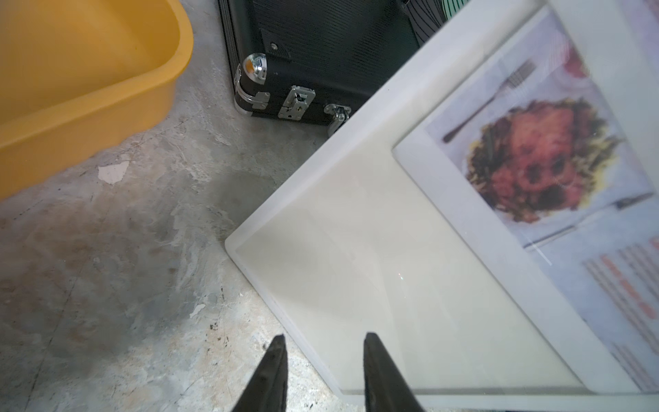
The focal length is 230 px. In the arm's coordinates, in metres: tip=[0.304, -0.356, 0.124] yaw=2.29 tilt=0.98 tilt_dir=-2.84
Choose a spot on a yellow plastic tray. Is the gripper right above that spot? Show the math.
Yellow plastic tray: at (94, 59)
Spot straight below the gripper: (252, 327)
Error right in the image ≈ -0.147 m
Error up in the image ≈ 0.186 m
Image right, in the arm's axes = (cos(yaw), sin(yaw)) = (cos(2.29), sin(2.29)) = (-0.659, 0.752)
Image up, in the arm's axes = (-sin(yaw), cos(yaw)) = (-0.752, -0.659)
Move = error right · image right + error up · image up = -0.147 · (-0.659, 0.752) + 0.186 · (-0.752, -0.659) = (-0.043, -0.233) m
New position = tip + move = (0.304, -0.356) + (-0.043, -0.233) = (0.261, -0.589) m
Length of the move = √((-0.043)² + (-0.233)²) = 0.237 m
Lined up (within 0.02 m)? 0.237 ≥ 0.02, so no
